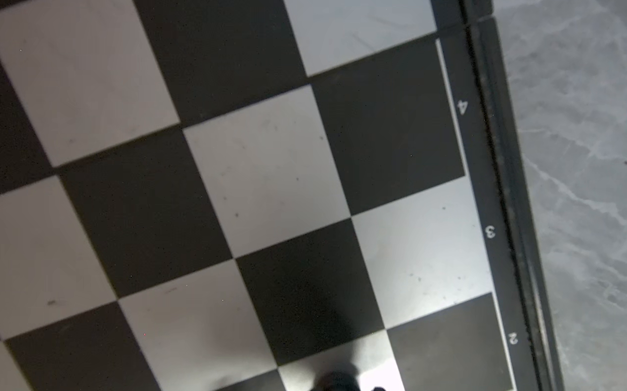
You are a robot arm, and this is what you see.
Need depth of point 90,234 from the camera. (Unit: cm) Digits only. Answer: 10.0
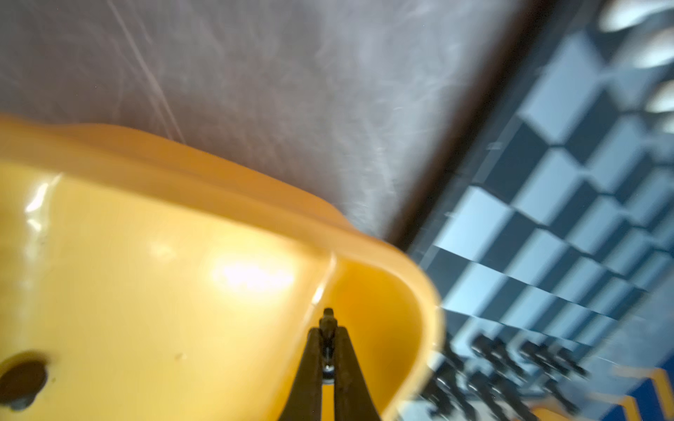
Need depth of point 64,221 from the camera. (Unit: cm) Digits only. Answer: 9.4
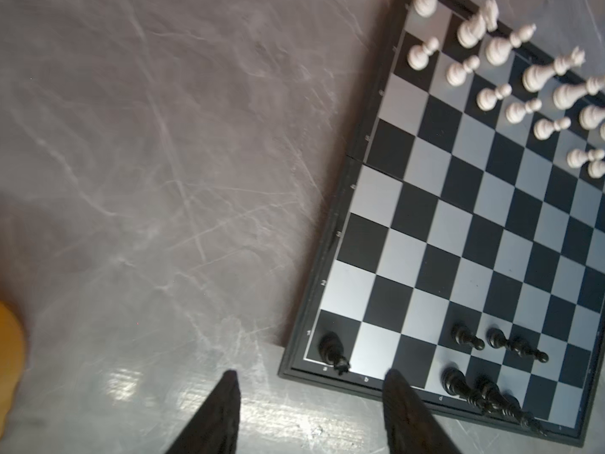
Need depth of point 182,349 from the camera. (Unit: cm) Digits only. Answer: 21.2
